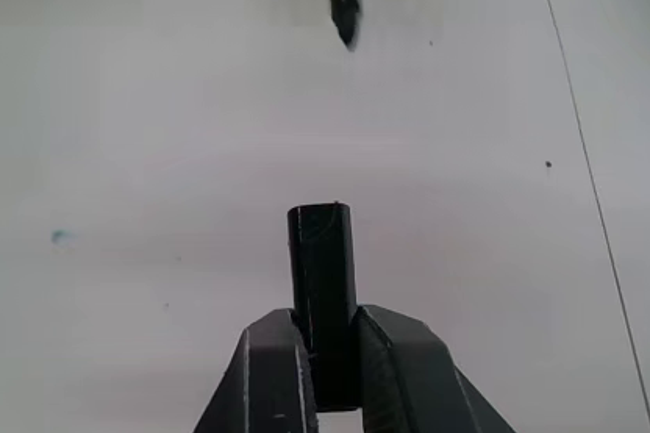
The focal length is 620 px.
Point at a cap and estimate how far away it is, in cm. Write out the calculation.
Pixel: (321, 263)
Edge pixels: (317, 205), (332, 409)
Apparent size = √((332 - 317)² + (409 - 205)²) = 205 px
Physical size ≈ 3.3 cm
Distance = focal length × physical size / apparent size = 620 × 3.3 / 205 = 10.0 cm
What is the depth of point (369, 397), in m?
0.09
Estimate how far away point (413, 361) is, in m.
0.07
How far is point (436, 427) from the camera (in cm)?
6.6
